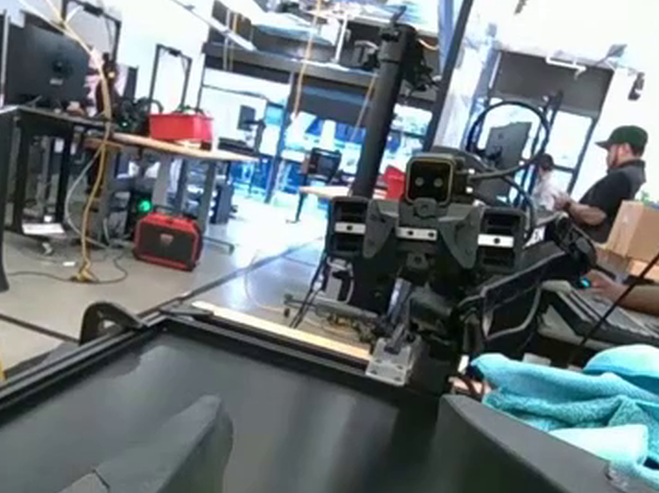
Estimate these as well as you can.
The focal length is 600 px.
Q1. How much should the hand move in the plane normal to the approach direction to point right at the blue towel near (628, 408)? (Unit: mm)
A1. 244 right; 147 down

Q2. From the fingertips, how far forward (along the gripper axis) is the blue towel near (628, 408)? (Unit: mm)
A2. 292

